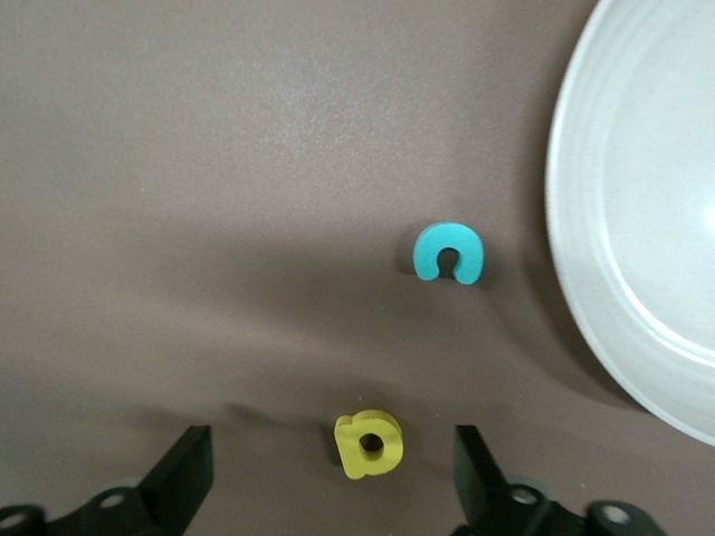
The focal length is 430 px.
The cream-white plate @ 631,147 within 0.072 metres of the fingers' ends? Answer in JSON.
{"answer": false}
